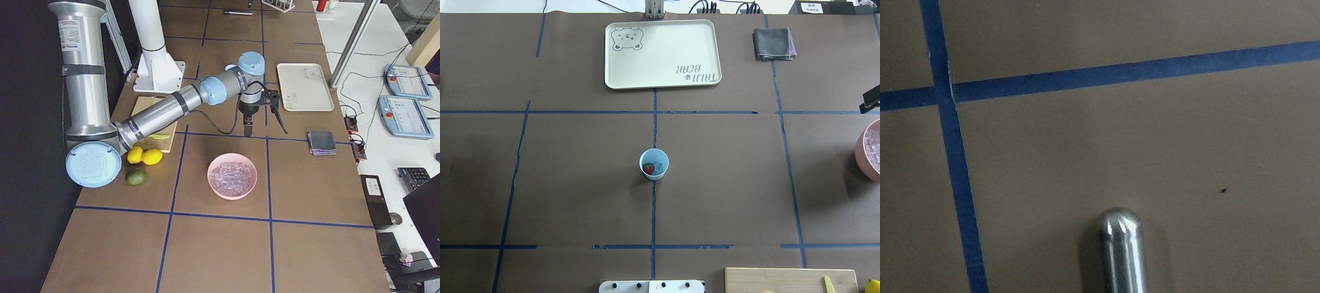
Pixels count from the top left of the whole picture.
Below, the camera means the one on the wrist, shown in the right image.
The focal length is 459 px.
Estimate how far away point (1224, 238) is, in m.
0.242
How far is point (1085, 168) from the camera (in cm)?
24.0
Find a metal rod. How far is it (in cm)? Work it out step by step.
Pixel: (1122, 274)
Endpoints: (1104, 278), (1145, 274)
Size in pixels = sqrt((1145 - 1104)^2 + (278 - 274)^2) = 41 px
True size: about 2.1 cm
Depth = focal length * true size / size in pixels = 459 * 2.1 / 41 = 23.5 cm
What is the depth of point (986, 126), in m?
0.239
